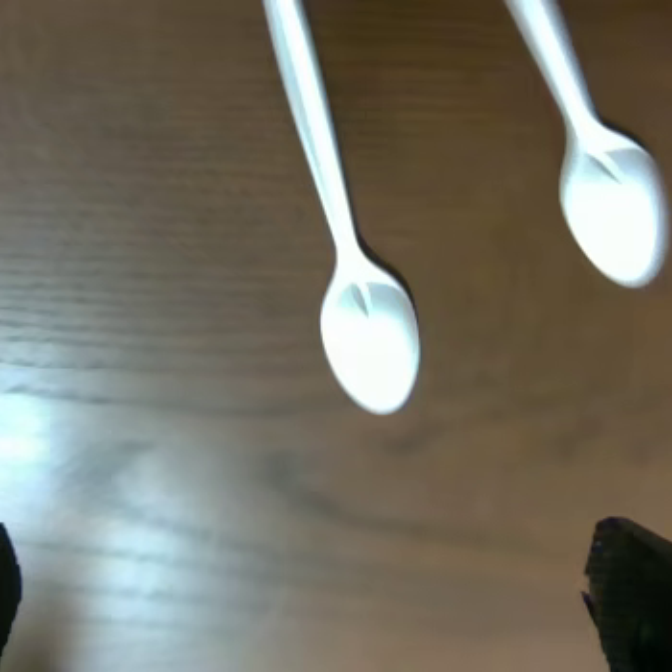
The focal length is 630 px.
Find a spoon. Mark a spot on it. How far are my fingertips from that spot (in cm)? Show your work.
Where the fingertips would meet: pixel (288, 571), depth ≈ 9.5 cm
Spoon: pixel (613, 204), depth ≈ 23.9 cm
Forward = object depth − fingertip depth = 23.9 − 9.5 = 14.4 cm
Right of the fingertips ≈ 12.5 cm
Down from the fingertips ≈ -8.8 cm
Total distance = √(forward² + right² + down²) = √(14.4² + 12.5² + (-8.8)²) = 21.0 cm
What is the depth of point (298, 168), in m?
0.224
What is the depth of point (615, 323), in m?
0.256
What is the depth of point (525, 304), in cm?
24.9
